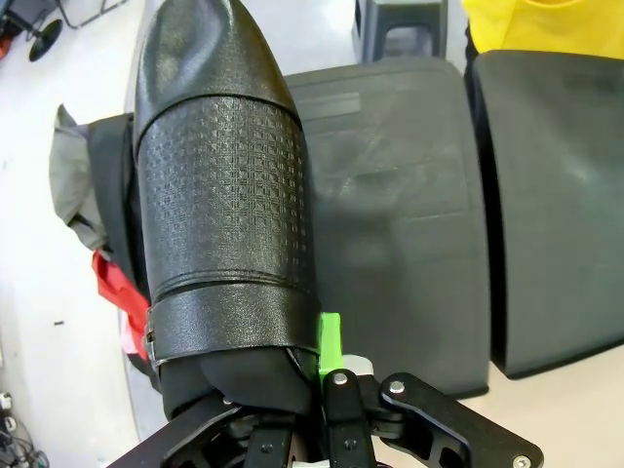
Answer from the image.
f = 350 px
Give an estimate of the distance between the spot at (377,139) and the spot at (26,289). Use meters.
2.08 m.
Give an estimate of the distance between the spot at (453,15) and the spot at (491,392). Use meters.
1.50 m.
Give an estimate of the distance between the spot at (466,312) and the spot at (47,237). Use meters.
1.96 m.
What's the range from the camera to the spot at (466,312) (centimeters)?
24 cm.
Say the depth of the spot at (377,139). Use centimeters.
23 cm.
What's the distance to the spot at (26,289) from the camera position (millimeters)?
1483 mm.
